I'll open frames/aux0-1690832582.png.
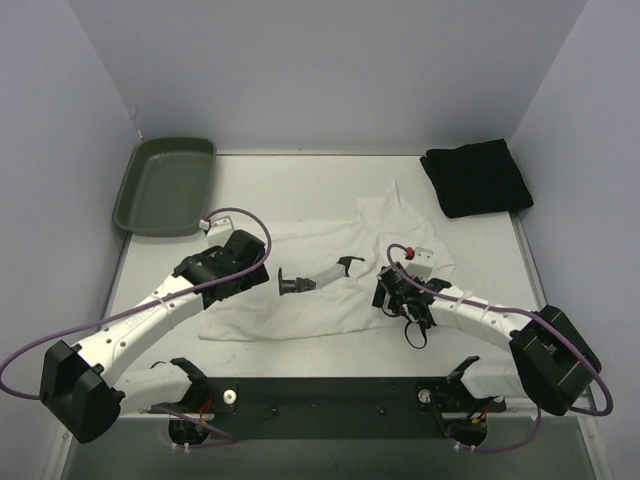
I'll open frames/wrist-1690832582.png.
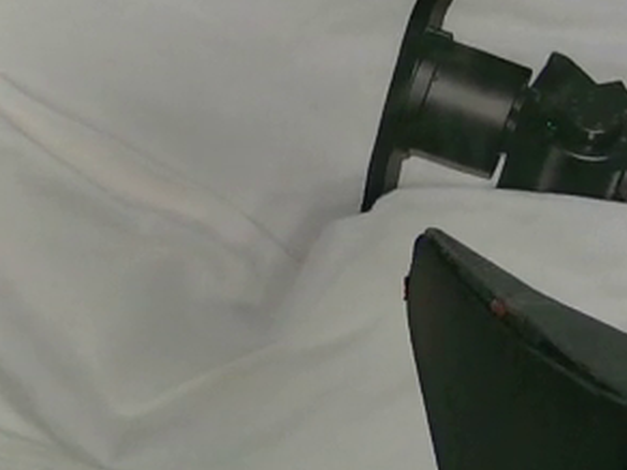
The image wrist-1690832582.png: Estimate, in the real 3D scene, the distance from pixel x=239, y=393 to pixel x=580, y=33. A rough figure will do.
From pixel x=239, y=393 to pixel x=580, y=33 it is 16 centimeters.
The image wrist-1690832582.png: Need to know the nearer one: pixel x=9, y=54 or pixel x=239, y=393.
In the depth comparison of pixel x=9, y=54 and pixel x=239, y=393, the closer one is pixel x=9, y=54.
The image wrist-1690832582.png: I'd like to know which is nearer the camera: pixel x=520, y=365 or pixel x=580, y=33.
Of pixel x=580, y=33 and pixel x=520, y=365, the one nearer the lens is pixel x=520, y=365.
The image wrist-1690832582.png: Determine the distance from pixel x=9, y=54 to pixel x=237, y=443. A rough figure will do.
A straight line from pixel x=9, y=54 to pixel x=237, y=443 would be 15 centimeters long.
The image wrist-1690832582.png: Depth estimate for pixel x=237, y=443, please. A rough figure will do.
The distance from the camera to pixel x=237, y=443 is 30 centimeters.
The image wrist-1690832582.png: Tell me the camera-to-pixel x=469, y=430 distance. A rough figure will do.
From where the picture was taken, pixel x=469, y=430 is about 12 centimeters away.
